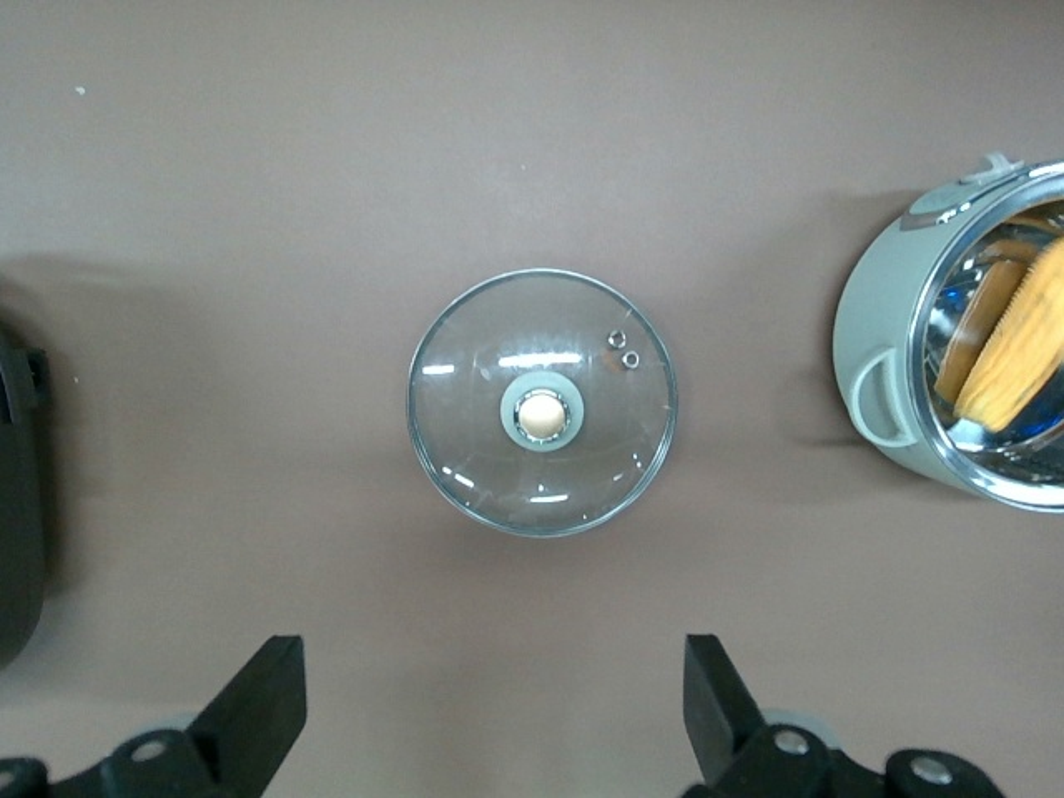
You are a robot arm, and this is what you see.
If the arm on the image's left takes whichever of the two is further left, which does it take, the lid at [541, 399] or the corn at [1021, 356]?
the lid
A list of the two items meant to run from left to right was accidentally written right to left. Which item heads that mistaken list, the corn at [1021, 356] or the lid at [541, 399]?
the corn
